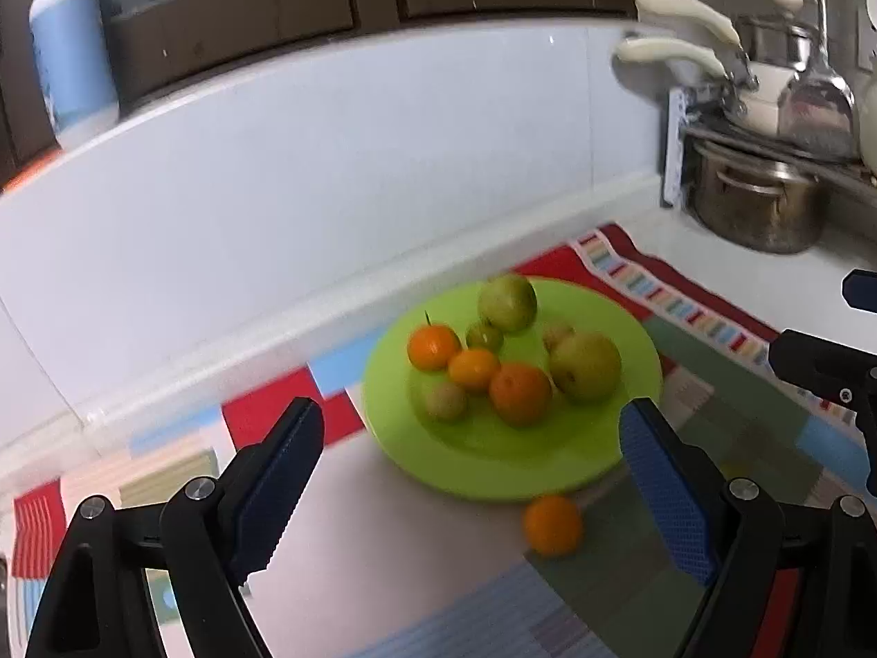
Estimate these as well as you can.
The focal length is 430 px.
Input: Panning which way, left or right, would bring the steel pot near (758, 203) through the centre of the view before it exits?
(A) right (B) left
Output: (A)
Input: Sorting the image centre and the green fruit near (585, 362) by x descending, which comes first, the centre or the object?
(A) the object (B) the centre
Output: (A)
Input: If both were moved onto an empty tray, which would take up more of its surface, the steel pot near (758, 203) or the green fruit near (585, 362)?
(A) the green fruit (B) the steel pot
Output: (B)
